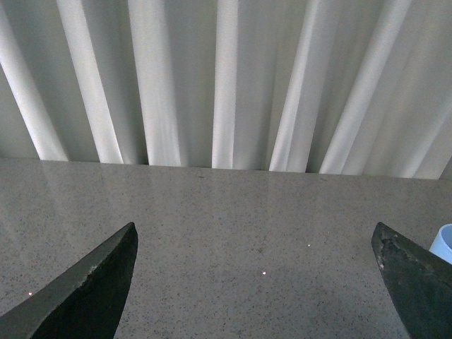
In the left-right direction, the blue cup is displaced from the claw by 9.9 in to the right.
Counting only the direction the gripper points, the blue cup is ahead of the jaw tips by 6.7 in.
